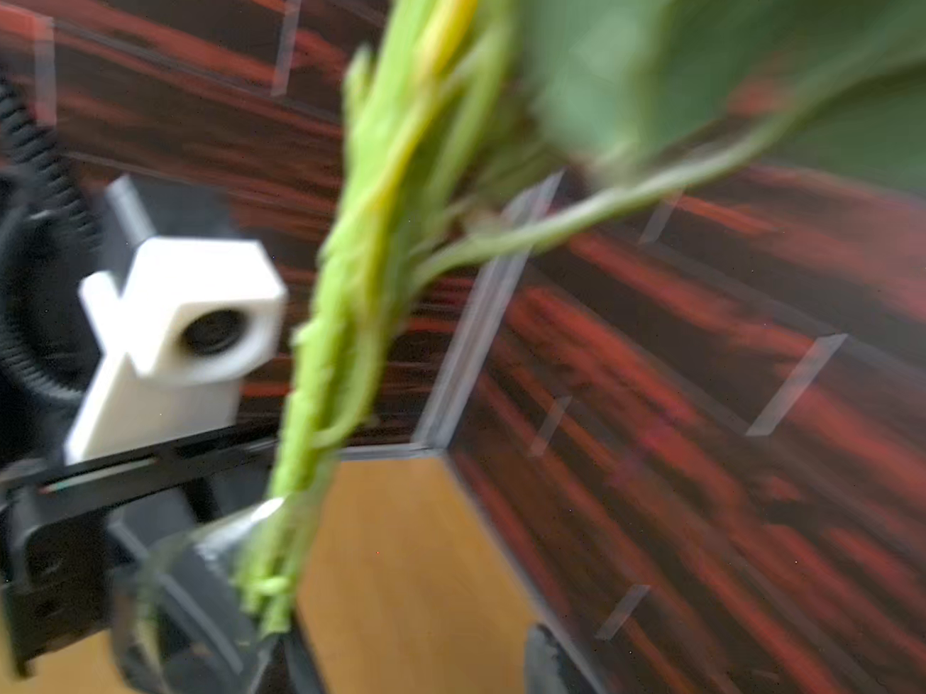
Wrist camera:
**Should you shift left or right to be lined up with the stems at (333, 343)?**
left

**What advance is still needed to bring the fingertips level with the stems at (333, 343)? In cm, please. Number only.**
1.3

